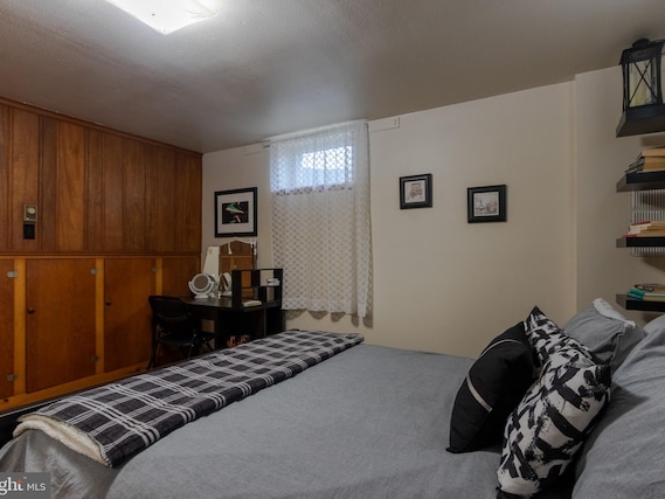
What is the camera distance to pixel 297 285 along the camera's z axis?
3.49m

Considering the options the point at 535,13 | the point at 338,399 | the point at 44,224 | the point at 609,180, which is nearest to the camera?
the point at 338,399

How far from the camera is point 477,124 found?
2687 mm

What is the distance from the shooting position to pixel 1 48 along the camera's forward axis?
2.06 m

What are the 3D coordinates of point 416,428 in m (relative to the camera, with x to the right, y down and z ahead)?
(0.28, 0.59, 1.18)

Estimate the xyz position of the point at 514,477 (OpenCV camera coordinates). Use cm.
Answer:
(41, 51, 80)

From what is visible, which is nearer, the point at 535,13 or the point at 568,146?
the point at 535,13

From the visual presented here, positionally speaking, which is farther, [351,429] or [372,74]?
[372,74]

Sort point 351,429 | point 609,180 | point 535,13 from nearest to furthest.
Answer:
point 351,429
point 535,13
point 609,180

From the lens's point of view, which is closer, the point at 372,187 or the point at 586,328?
the point at 586,328

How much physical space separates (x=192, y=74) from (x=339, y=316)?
7.28 feet

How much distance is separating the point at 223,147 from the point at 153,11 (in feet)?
7.78

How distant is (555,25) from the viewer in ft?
5.91

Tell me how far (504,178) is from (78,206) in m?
3.49

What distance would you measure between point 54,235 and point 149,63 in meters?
1.74

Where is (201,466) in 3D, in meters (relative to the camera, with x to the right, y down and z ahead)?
(-0.36, 0.61, 1.02)

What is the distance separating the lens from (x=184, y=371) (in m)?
1.72

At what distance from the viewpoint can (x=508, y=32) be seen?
186 cm

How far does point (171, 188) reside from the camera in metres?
3.93

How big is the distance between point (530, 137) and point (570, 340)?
1913mm

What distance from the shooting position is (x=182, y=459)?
1.05 meters

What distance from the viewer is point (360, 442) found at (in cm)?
111

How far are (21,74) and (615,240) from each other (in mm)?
3883
